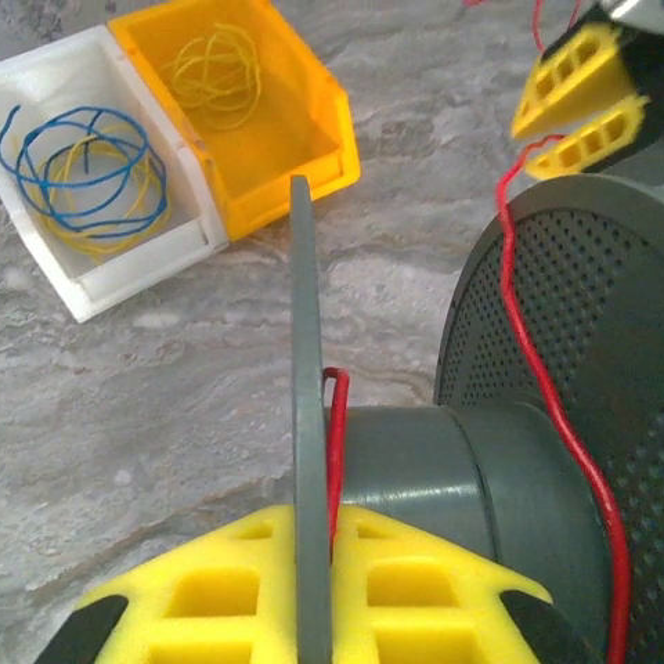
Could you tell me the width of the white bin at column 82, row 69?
Just about 121 mm.
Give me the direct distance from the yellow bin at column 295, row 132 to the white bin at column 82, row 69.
About 173 mm, straight-line.
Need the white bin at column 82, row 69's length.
I make the white bin at column 82, row 69 about 187 mm.
